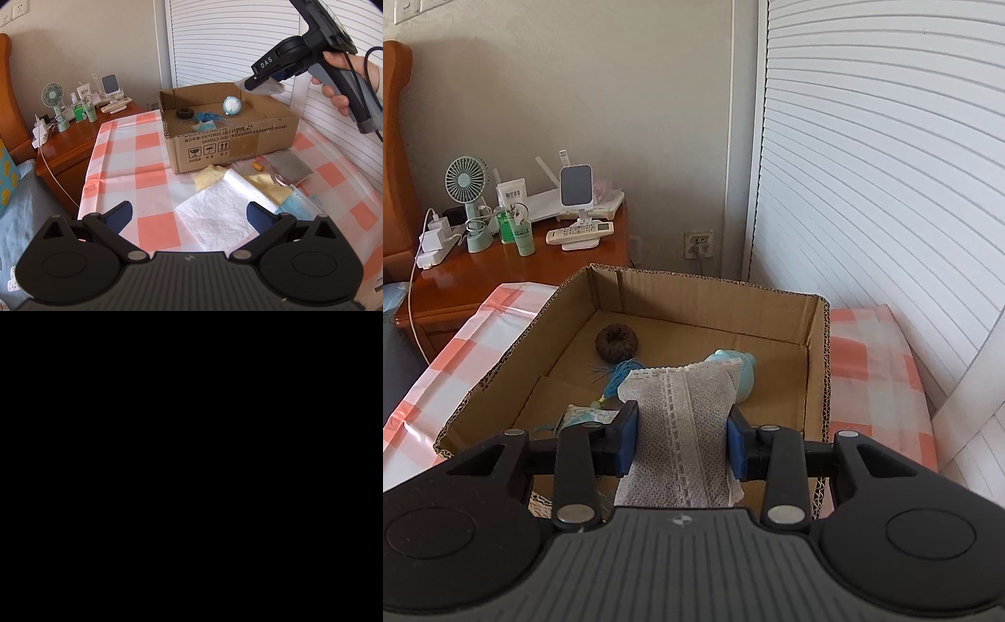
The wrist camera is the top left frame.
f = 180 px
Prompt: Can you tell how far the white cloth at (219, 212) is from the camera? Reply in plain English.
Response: The distance between the lens and the white cloth at (219, 212) is 24.1 centimeters.

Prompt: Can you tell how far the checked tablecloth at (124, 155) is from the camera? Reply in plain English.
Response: The distance between the lens and the checked tablecloth at (124, 155) is 36.0 centimeters.

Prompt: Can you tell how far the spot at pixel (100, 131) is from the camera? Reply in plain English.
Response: The distance between the lens and the spot at pixel (100, 131) is 45.9 centimeters.

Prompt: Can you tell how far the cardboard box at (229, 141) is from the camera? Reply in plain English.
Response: The distance between the lens and the cardboard box at (229, 141) is 28.4 centimeters.

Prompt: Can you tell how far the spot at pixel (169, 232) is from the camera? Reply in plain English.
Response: The distance between the lens and the spot at pixel (169, 232) is 22.9 centimeters.

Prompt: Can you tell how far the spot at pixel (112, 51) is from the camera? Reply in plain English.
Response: The distance between the lens and the spot at pixel (112, 51) is 74.6 centimeters.

